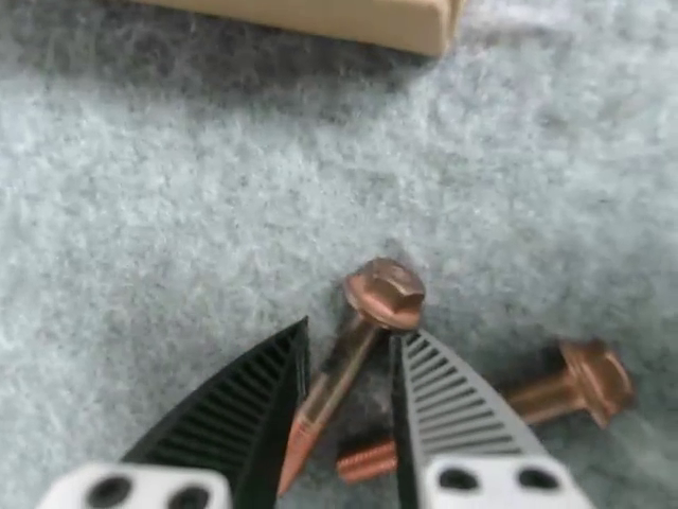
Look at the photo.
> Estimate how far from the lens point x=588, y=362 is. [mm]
approx. 102 millimeters
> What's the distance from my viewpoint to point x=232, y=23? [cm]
approx. 11.3 centimeters
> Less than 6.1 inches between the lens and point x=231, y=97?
yes
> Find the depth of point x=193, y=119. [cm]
approx. 12.1 centimeters
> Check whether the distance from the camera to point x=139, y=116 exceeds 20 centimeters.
no
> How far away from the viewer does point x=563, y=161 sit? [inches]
approx. 4.1 inches
